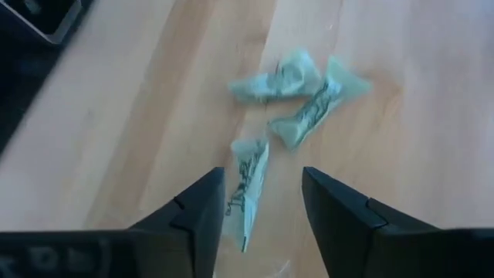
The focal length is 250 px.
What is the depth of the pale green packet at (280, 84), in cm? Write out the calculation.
Real size ≈ 4.7 cm
Opposite edges: (245, 101), (316, 67)
Apparent size = sqrt((316 - 245)^2 + (101 - 67)^2) = 79 px
Depth = focal length * real size / apparent size = 250 * 4.7 / 79 = 14.9 cm
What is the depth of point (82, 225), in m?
0.136
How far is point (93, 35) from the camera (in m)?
0.183
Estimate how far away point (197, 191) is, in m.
0.080
